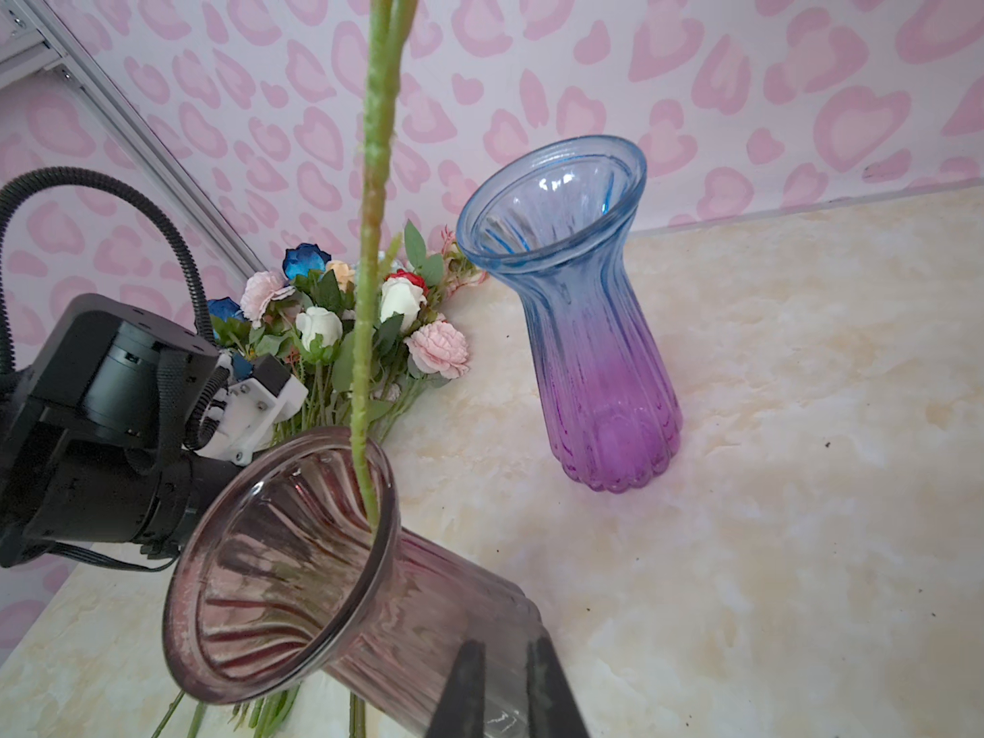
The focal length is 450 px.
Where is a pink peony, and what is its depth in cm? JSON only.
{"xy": [436, 344], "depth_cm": 48.0}
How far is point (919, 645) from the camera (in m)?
0.246
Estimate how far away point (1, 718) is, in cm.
46.1
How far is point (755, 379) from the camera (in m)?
0.376
